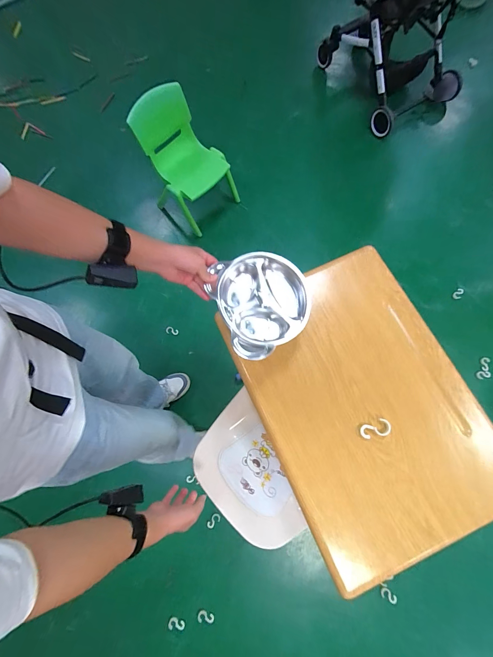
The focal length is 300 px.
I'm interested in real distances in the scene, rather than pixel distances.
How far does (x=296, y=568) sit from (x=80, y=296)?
1.462 metres

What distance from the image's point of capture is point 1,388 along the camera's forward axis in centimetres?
35.4

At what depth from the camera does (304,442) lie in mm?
591

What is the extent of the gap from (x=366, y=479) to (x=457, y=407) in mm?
240

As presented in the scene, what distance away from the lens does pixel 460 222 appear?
5.176 feet

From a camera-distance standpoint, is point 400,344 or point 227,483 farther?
point 227,483

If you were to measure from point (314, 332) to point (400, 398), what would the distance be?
218 mm

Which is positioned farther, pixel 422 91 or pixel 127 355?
pixel 422 91

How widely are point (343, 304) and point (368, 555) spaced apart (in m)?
0.483

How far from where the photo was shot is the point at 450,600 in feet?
3.576

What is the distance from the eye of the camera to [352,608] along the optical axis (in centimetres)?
114.8

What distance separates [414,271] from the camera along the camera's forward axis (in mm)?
1543

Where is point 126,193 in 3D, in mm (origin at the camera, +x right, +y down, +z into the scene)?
(-778, -874, 1928)

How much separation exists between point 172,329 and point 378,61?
175.4cm

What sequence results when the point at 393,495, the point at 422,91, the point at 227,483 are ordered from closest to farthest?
the point at 393,495
the point at 227,483
the point at 422,91

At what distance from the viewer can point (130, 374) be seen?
3.151 feet

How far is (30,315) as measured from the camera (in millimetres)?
537

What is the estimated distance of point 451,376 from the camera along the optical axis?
622mm

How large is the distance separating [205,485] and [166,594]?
863 mm

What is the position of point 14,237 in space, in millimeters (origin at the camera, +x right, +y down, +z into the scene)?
(-289, -114, 372)

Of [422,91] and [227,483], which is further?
[422,91]

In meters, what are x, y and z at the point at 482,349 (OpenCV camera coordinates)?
(1.117, 0.098, 1.408)

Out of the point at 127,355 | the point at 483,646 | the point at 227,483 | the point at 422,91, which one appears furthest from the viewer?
the point at 422,91
